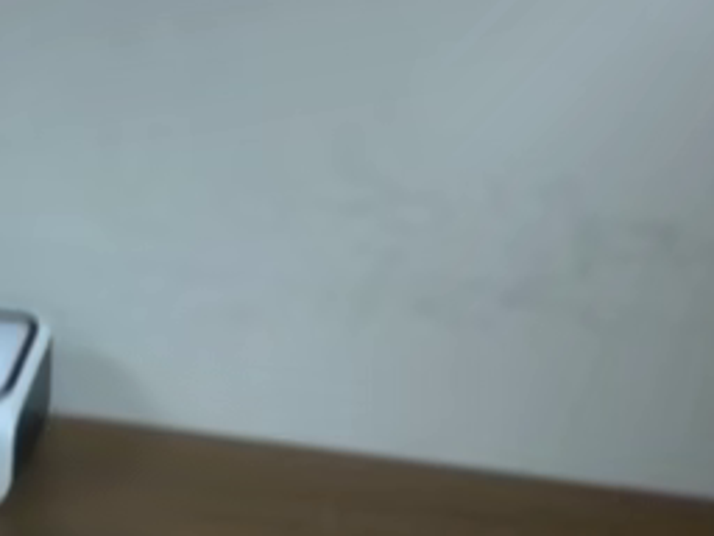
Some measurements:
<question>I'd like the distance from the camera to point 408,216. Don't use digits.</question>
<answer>sixty-two centimetres</answer>
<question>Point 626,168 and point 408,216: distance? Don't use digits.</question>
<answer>fourteen centimetres</answer>
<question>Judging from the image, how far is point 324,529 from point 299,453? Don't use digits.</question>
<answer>ten centimetres</answer>
